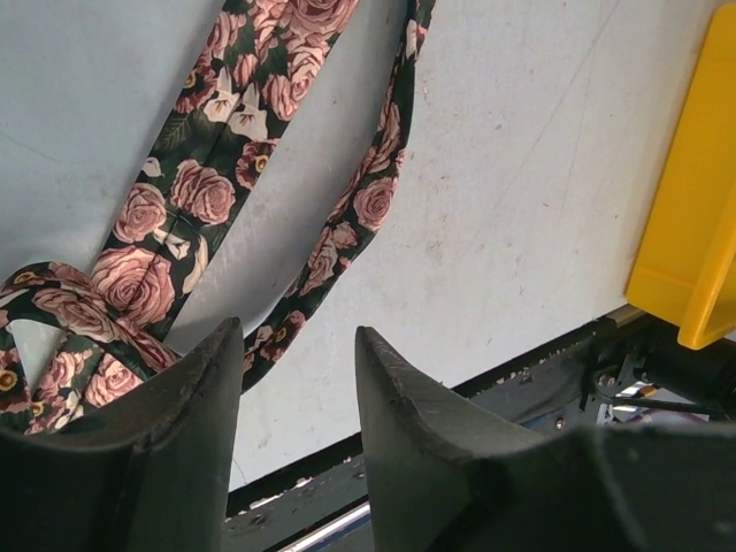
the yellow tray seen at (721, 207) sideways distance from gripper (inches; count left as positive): -11
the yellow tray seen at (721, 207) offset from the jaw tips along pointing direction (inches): 7
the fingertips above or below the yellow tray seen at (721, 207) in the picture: below
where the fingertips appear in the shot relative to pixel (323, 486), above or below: above
